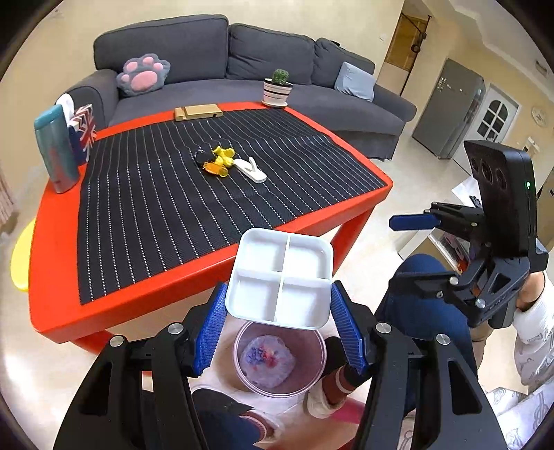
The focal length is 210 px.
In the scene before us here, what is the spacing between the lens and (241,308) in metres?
0.108

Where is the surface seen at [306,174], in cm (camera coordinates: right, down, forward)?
(4.9, -11.1, 37.7)

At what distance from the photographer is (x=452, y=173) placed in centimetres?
230.8

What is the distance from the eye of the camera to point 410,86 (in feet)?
7.635

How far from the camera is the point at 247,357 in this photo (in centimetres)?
53.3

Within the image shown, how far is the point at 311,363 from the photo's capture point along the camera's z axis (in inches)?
18.16

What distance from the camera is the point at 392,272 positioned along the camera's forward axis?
88.5cm

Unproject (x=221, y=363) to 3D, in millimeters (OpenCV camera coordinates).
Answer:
(-173, 383, 535)

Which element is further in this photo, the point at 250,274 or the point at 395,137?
the point at 395,137

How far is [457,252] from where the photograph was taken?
2.415ft

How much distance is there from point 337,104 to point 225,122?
2.792 ft

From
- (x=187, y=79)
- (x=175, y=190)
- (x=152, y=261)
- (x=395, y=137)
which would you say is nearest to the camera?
(x=152, y=261)

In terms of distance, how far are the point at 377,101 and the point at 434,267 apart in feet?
6.022

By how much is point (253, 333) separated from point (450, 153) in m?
4.172

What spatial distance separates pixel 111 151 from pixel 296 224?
0.415 meters

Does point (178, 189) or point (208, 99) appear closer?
point (178, 189)

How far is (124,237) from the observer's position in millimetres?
216

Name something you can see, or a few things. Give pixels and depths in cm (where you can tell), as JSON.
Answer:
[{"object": "red table", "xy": [215, 266], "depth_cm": 22.7}, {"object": "union-jack tissue box", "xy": [83, 133]}, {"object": "paw-shaped cushion", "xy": [143, 75], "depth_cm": 63.5}, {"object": "crumpled bluish wad", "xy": [267, 360], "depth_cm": 54.3}, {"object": "wooden phone stand", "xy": [197, 111], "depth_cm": 45.8}, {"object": "cactus", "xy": [277, 89], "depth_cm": 55.0}]
